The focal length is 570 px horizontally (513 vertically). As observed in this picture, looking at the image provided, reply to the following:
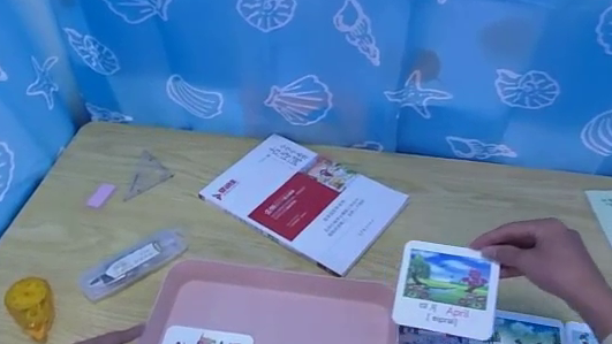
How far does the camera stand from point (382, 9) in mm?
676

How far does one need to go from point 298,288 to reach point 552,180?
0.42 metres

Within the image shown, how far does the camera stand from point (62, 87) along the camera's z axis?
0.87 metres

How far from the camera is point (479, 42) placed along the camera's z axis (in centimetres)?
71.0

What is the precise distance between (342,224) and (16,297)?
0.40 m

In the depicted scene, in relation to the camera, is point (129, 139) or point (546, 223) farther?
point (129, 139)

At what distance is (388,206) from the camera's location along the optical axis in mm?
773

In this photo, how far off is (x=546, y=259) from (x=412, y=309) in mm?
150

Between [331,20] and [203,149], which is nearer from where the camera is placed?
[331,20]

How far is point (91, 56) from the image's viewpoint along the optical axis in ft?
2.61

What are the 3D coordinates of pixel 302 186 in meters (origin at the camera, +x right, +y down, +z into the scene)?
(-0.005, 0.022, 0.800)

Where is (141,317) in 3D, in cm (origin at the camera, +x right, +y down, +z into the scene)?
(-18.8, 18.5, 66.6)

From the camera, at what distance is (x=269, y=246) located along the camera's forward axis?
734mm

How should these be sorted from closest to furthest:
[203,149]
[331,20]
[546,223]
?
1. [546,223]
2. [331,20]
3. [203,149]

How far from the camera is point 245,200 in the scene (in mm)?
782

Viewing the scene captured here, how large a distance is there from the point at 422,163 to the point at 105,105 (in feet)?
1.63

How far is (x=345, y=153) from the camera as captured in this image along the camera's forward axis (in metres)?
0.85

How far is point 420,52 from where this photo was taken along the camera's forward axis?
0.75 m

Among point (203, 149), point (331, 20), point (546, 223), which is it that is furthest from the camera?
point (203, 149)

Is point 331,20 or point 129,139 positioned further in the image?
point 129,139

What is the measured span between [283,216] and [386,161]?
19.1 cm

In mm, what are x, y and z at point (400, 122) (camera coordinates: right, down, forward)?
(140, -82, 840)

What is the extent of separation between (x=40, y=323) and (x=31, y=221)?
0.569ft
